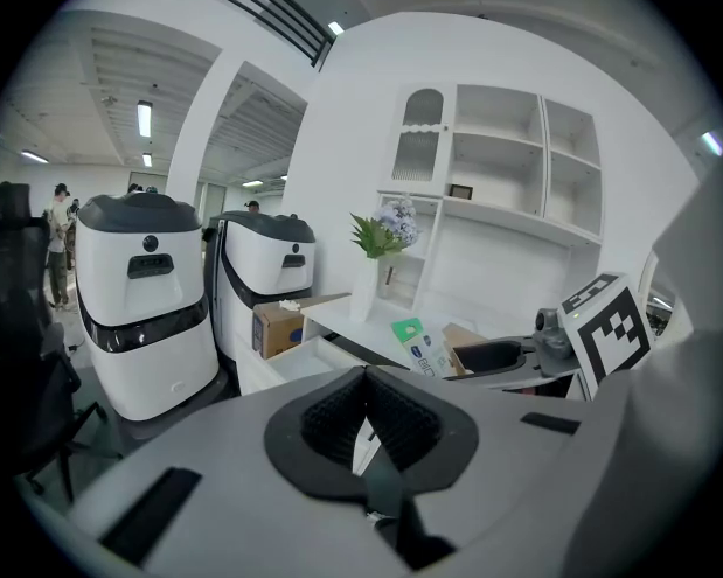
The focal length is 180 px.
Input: Which object, the box at 422,343 or point 481,297, has more distance to the camera?
1. point 481,297 2. the box at 422,343
Output: 1.
Input: Which is the more faraway one, point 326,120 or point 492,174?
1. point 326,120 2. point 492,174
Output: 1.
Input: Which is farther from the spot the photo was taken from, point 285,413 or point 228,140?
1. point 228,140 2. point 285,413
Output: 1.
Input: What distance is point 362,239 from the camera at?
1. 75.6 centimeters 2. 50.3 centimeters
Output: 2.
Input: How far back from the lens is point 325,335?
1. 143.6 centimeters 2. 70.8 centimeters
Output: 2.
Input: Based on this photo, what's the distance between the box at 422,343 and point 228,140?
1. 410.7 centimeters 2. 831.4 centimeters 3. 1682.9 centimeters
Output: 1.
Input: Not the pixel distance, the real one: how far is point 362,239 from point 492,174?
1. 172.6 centimeters 2. 39.2 centimeters 3. 82.2 centimeters
Output: 3.
